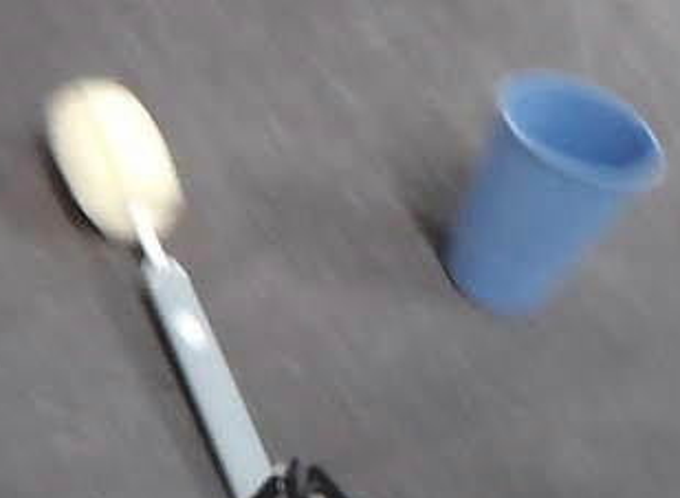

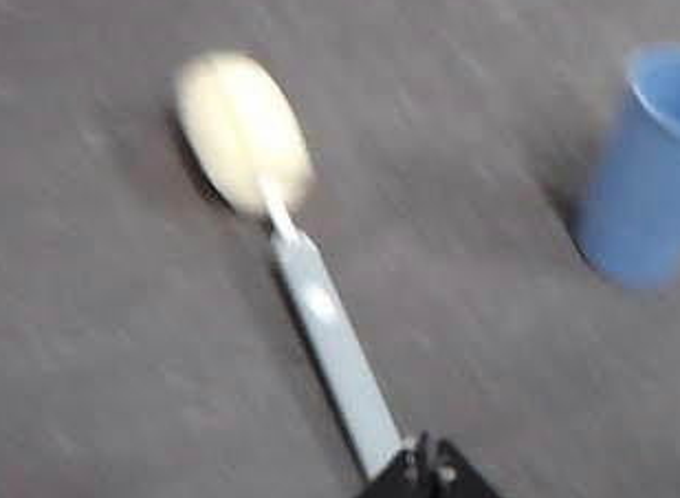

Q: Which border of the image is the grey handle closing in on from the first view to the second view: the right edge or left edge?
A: right edge
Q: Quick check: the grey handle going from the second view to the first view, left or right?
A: left
